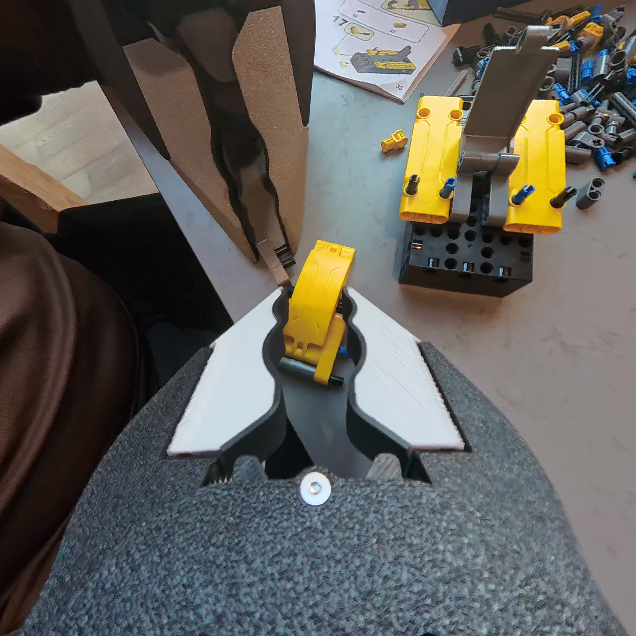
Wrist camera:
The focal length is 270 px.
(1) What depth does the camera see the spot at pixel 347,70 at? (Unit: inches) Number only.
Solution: 7.7
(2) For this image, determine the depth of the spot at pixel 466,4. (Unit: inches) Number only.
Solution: 7.3
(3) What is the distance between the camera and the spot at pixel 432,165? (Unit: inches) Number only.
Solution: 5.3
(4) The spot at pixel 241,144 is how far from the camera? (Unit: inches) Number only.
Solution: 7.6
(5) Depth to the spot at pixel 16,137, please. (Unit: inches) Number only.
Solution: 48.6
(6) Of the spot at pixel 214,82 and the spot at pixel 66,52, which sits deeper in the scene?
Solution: spot at pixel 66,52
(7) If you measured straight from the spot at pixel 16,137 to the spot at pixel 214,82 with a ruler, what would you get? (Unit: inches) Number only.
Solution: 74.1
